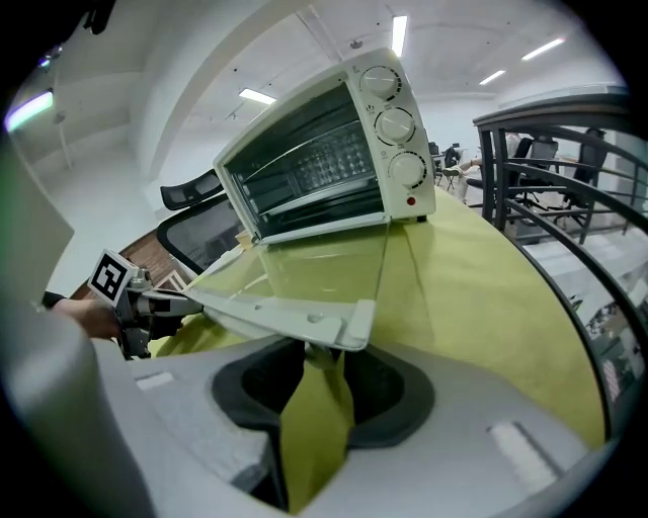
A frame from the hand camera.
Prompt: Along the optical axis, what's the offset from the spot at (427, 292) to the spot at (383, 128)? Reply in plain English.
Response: Taking the spot at (427, 292) as the reference, the spot at (383, 128) is farther away by 29 millimetres.

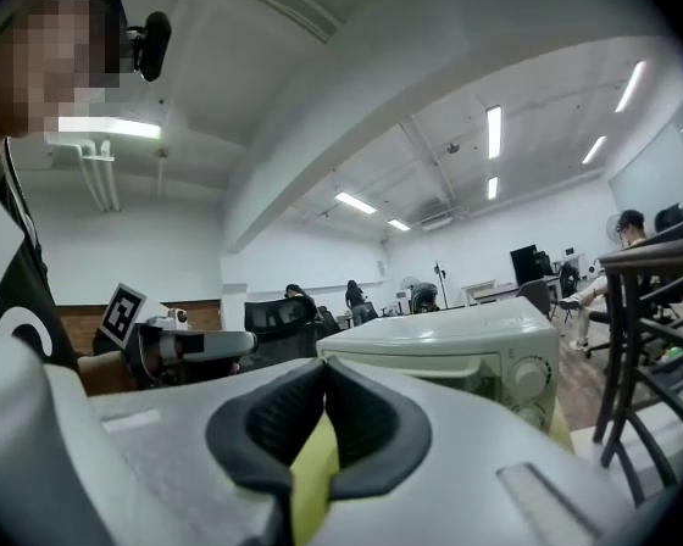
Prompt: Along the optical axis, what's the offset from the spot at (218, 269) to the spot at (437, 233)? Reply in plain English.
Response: Taking the spot at (218, 269) as the reference, the spot at (437, 233) is farther away by 2925 millimetres.

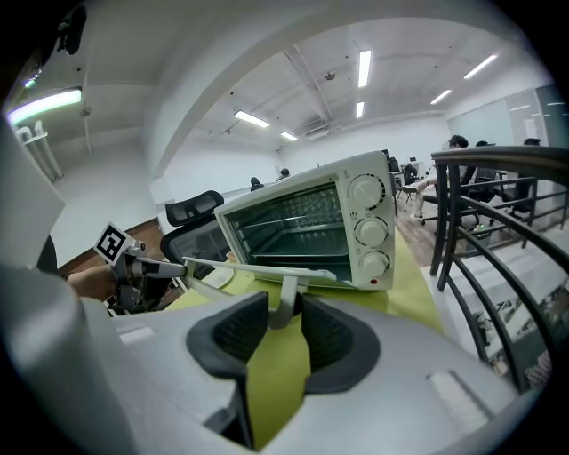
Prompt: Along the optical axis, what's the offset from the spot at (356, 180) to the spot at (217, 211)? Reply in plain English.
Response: Taking the spot at (356, 180) as the reference, the spot at (217, 211) is farther away by 189 millimetres.

